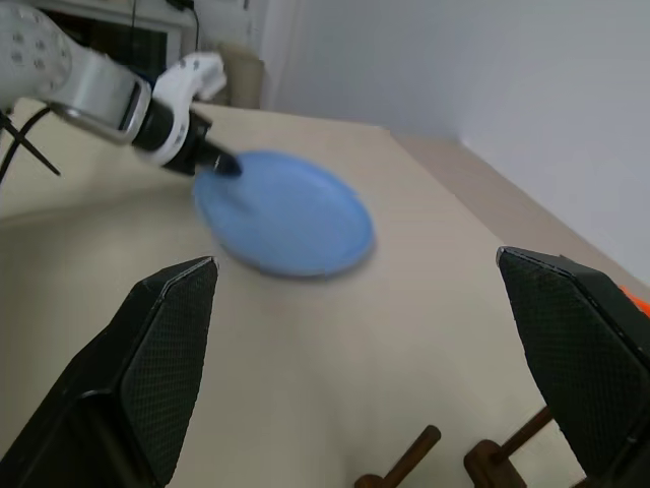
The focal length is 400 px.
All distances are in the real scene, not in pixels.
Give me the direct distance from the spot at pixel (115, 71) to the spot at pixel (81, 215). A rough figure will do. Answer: 136 mm
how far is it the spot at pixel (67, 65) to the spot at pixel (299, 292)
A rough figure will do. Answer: 250 mm
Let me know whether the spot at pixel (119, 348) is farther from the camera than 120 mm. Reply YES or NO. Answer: NO
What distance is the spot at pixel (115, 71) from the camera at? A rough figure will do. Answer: 312 mm
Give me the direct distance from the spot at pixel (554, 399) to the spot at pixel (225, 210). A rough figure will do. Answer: 384 mm
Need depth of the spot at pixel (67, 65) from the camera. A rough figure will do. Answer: 283 mm
